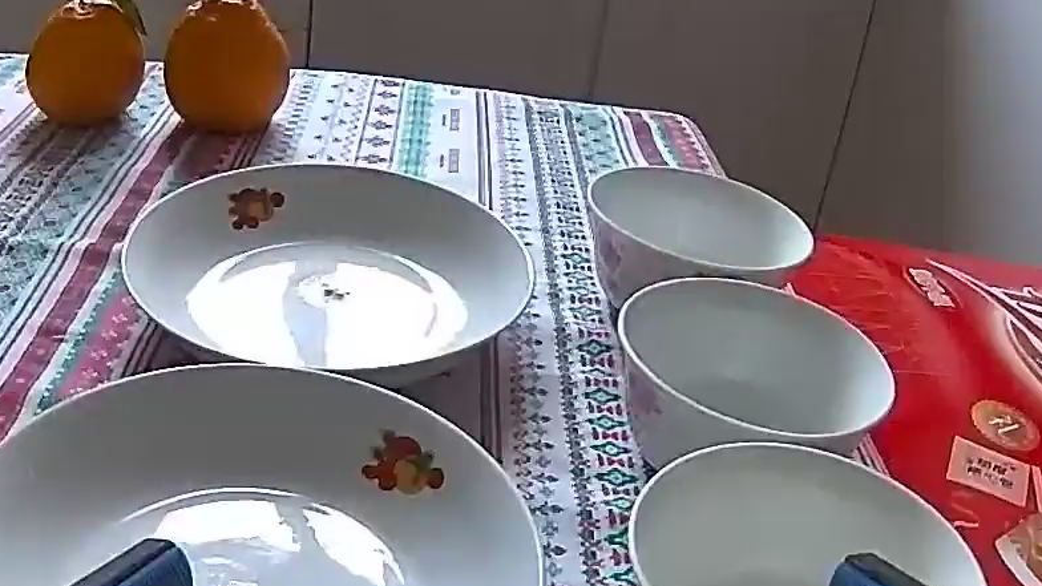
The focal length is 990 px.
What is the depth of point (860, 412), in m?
0.361
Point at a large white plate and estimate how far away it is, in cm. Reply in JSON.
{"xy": [351, 270], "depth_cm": 46.6}
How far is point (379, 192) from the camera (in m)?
0.493
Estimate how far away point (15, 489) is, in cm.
28.3
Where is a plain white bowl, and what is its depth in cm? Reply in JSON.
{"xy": [743, 533], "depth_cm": 30.8}
